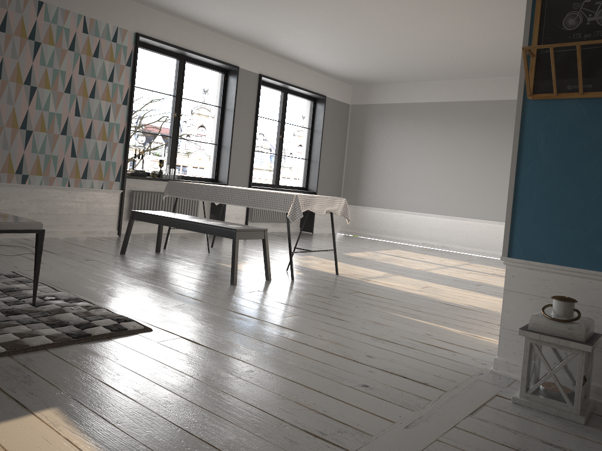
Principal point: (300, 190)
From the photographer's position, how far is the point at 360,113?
10.4m

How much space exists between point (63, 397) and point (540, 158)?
92.9 inches

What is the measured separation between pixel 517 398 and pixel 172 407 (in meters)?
1.46

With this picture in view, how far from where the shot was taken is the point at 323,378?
235cm

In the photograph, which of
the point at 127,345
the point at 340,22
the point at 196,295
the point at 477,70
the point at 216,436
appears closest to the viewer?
the point at 216,436

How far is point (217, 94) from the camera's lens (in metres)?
8.33

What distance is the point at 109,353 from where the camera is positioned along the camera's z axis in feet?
7.89

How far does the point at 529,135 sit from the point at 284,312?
1.90 metres

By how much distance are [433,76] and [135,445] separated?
8.40 metres

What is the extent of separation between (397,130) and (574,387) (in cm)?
795

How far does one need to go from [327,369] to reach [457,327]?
1.42 metres

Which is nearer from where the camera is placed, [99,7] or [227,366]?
[227,366]

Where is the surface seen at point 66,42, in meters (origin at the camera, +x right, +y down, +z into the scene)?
(-2.70, -1.70, 5.98)

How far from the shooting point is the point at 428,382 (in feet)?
7.92

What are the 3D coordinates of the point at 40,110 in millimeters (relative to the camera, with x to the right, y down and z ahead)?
(-2913, -894, 5812)

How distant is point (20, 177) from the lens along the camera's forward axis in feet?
18.7

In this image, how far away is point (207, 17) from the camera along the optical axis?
698cm

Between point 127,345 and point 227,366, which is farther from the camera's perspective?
point 127,345

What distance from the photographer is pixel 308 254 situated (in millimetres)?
6682

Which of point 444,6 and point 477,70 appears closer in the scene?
point 444,6

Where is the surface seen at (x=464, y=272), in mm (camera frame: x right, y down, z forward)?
(2007, 1016, 6377)

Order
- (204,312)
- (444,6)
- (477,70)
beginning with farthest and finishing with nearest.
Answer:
1. (477,70)
2. (444,6)
3. (204,312)

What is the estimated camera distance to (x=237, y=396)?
2.07 metres
